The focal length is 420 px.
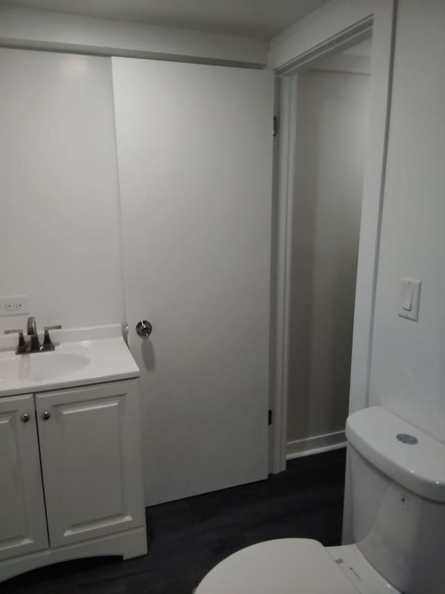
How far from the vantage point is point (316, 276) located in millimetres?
2371

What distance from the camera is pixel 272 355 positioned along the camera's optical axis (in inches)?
89.0

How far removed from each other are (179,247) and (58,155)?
65cm

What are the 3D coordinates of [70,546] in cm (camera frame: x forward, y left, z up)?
(168, 60, -98)

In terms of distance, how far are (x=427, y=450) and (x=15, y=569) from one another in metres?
1.56

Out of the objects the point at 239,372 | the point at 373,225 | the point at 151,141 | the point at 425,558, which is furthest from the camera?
the point at 239,372

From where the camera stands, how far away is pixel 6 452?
1.52 metres

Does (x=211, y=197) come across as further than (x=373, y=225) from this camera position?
Yes

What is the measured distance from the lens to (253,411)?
2211 millimetres

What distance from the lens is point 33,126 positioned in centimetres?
177

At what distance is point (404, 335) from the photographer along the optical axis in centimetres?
132

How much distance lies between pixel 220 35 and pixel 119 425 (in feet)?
5.57

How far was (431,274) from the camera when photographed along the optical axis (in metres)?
1.21

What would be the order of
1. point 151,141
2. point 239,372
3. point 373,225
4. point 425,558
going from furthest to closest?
point 239,372
point 151,141
point 373,225
point 425,558

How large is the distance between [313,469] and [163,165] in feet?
5.96

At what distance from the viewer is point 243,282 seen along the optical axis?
206 cm

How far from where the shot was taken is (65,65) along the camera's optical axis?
5.78 feet

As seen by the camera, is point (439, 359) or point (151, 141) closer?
point (439, 359)

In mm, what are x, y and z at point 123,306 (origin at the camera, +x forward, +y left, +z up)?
(2039, 477, -43)

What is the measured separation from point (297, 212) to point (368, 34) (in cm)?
92

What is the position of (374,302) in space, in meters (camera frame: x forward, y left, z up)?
(1.43, -0.51, -0.02)

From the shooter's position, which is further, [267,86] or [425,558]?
[267,86]

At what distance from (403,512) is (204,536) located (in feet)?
3.54
